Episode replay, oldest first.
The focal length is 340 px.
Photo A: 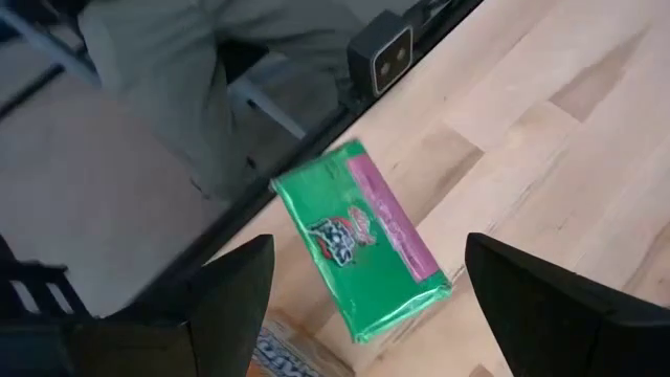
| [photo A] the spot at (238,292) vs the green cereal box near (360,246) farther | green cereal box near (360,246) |
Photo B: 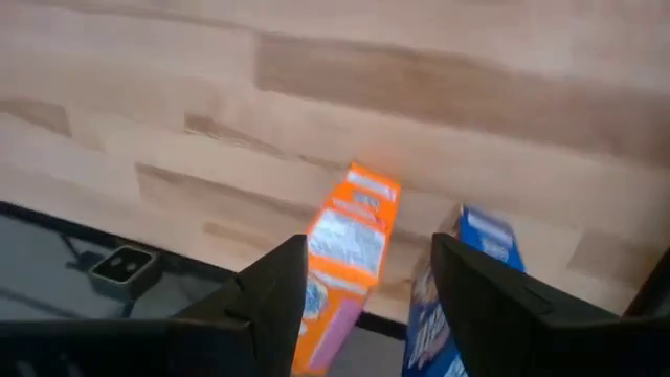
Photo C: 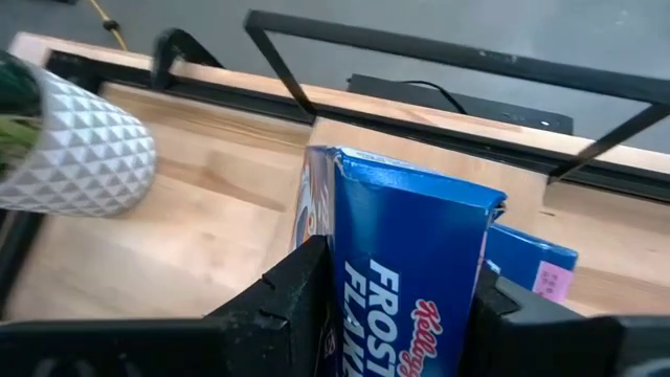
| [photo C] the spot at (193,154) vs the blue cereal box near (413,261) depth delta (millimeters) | 312 |
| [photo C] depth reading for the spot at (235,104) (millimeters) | 373 |
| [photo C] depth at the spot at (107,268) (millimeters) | 374 |
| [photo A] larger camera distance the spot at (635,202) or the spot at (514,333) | spot at (635,202) |
